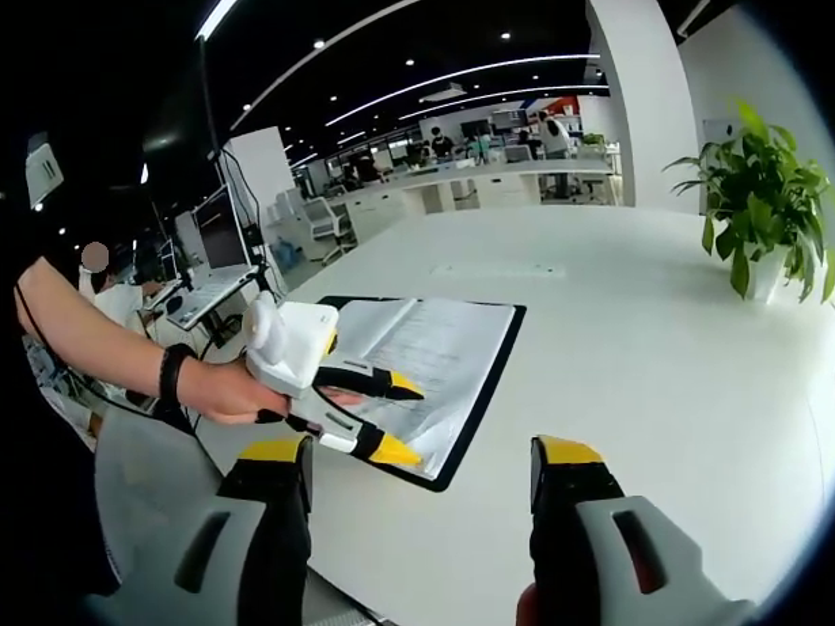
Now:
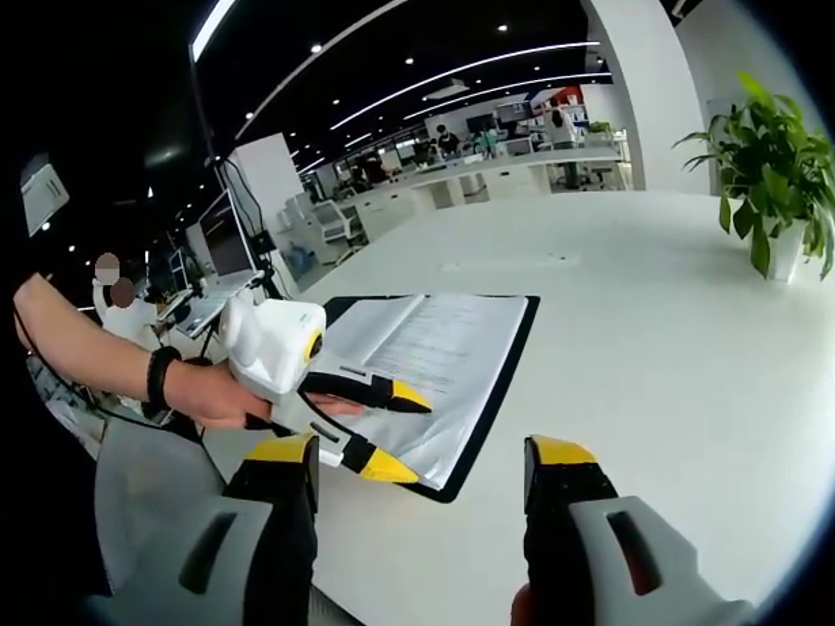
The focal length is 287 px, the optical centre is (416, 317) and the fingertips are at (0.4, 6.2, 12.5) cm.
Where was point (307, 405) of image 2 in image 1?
[321, 398]
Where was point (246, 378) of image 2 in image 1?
[267, 375]
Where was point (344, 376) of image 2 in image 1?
[348, 369]
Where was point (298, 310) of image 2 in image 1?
[317, 312]
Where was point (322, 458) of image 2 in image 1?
[334, 446]
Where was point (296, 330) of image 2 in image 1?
[318, 331]
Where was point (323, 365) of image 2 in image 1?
[330, 360]
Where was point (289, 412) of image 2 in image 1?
[307, 405]
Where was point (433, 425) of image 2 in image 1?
[427, 418]
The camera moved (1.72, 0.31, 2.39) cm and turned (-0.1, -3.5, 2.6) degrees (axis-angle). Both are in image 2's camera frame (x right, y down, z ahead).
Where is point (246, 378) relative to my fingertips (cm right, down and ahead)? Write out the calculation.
In image 1: (267, 375)
Lens distortion: too large to triangulate
Estimated depth ≈ 18.4 cm
Right of the camera ≈ -12.7 cm
Down from the camera ≈ 4.6 cm
Offset = (right, down, depth) - fingertips = (-12.7, 4.6, 18.4) - (0.4, 6.2, 12.5) = (-13.1, -1.6, 5.9) cm
Between the fingers? no
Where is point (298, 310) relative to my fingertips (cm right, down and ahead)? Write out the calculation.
In image 1: (317, 312)
Lens distortion: too large to triangulate
Estimated depth ≈ 20.0 cm
Right of the camera ≈ -8.7 cm
Down from the camera ≈ -0.5 cm
Offset = (right, down, depth) - fingertips = (-8.7, -0.5, 20.0) - (0.4, 6.2, 12.5) = (-9.1, -6.7, 7.5) cm
Between the fingers? no
